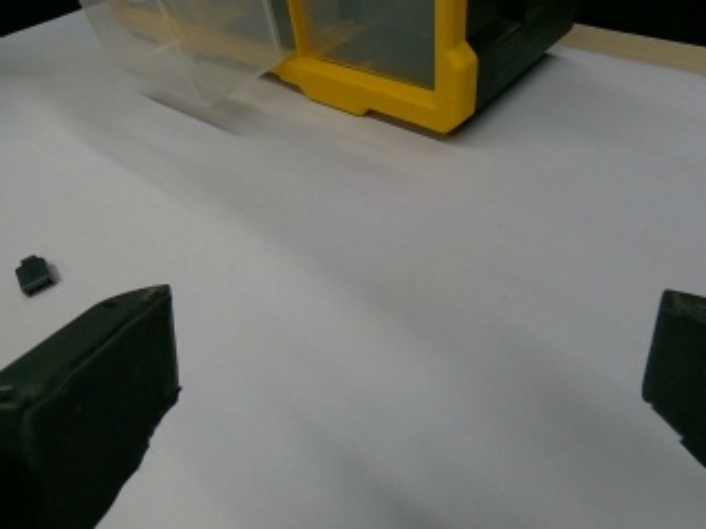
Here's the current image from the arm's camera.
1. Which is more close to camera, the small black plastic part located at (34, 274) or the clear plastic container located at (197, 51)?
Pretty sure it's the small black plastic part.
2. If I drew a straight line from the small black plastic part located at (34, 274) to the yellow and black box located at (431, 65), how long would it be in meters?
That's roughly 0.239 m.
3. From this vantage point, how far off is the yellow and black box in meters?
0.271 m from the camera.
